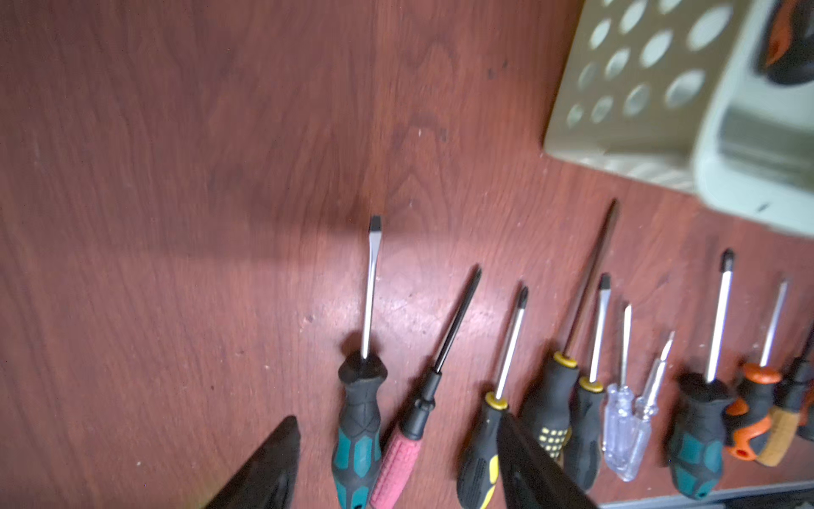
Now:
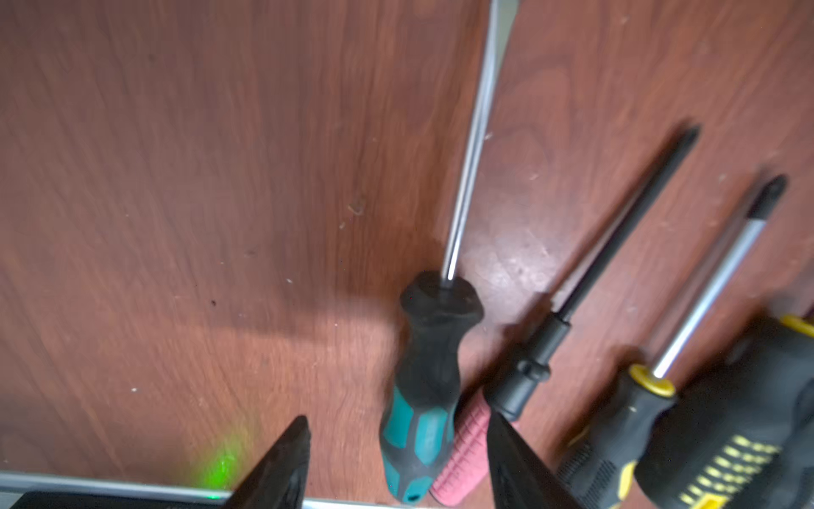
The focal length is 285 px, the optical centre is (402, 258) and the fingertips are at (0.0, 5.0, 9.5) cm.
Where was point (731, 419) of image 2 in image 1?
[539, 418]
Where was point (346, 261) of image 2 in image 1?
[304, 352]
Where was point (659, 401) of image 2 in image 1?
[498, 413]
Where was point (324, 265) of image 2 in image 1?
[290, 355]
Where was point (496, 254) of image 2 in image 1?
[394, 338]
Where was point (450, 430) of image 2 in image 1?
[376, 452]
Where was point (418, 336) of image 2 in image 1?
[349, 393]
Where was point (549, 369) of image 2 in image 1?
[434, 402]
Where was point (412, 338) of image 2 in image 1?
[347, 395]
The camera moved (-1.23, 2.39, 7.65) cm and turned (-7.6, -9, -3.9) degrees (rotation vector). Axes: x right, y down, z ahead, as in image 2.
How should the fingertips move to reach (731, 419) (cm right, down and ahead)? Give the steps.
Match in image 1: (539, 418)
Lens distortion: small
Corrected for the turn = (539, 418) rotated by (7.6, 9, 3.9) degrees = (577, 393)
Parallax in x = 577 - 731 = -154 px
Pixels from centre = 577 - 402 = 175 px
Depth = (focal length * move right - pixels from centre * move ahead) / parallax = (285 * (-1.23) - 175 * 7.65) / (-154) = (-350.55 - 1338.75) / (-154) = -1689.3 / (-154) = 11.0 cm
Right of the camera ≈ 12.8 cm
Down from the camera ≈ 5.8 cm
Offset = (right, down, depth) - fingertips = (12.8, 5.8, 11.0) - (0.0, 5.0, 9.5) = (12.8, 0.8, 1.5) cm
Between the fingers? no
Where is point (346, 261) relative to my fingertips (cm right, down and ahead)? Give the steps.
Match in image 1: (304, 352)
Lens distortion: small, but non-square pixels can throw off triangulation
Depth ≈ 10.3 cm
Right of the camera = (x - centre x) * depth / focal length = (346 - 402) * 10.3 / 285 = -2.0 cm
Down from the camera = (y - centre y) * depth / focal length = (261 - 258) * 10.3 / 285 = 0.1 cm
Offset = (right, down, depth) - fingertips = (-2.0, 0.1, 10.3) - (0.0, 5.0, 9.5) = (-2.0, -4.9, 0.8) cm
Between the fingers? no
